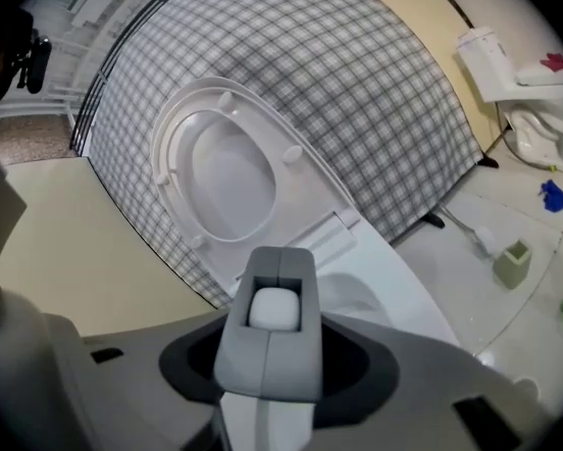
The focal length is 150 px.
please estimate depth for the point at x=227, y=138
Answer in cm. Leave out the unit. 33.8
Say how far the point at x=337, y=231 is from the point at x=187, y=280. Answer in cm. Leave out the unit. 102.6
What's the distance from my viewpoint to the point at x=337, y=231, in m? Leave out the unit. 0.282
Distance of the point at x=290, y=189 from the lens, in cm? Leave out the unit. 29.2
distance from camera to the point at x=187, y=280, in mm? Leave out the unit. 900
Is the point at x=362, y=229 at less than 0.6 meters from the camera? yes
